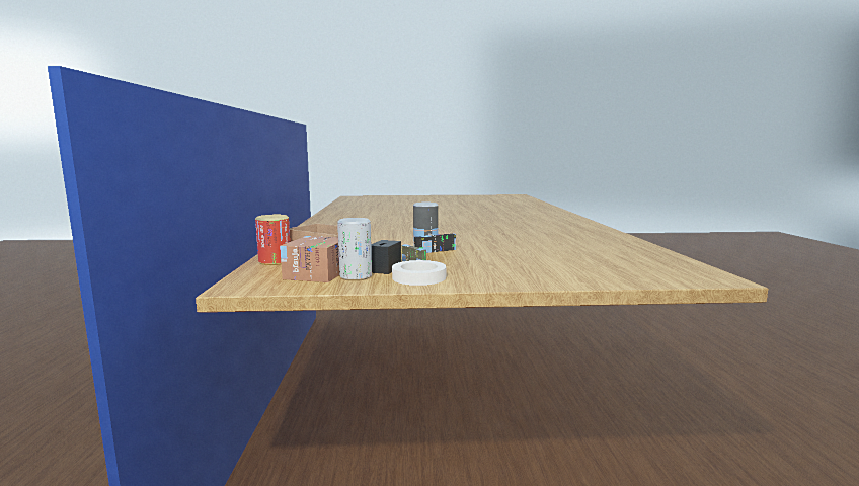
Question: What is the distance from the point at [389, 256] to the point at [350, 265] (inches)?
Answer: 3.7

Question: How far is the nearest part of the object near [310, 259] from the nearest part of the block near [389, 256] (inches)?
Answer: 2.0

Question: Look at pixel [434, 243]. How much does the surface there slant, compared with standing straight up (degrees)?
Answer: 0

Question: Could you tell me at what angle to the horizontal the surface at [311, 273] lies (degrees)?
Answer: 90

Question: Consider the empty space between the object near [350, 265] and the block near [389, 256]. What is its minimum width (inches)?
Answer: 0.4

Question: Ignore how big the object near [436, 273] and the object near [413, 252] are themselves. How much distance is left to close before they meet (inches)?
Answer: 1.4

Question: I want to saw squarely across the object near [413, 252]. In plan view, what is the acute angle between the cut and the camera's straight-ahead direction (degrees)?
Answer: 52

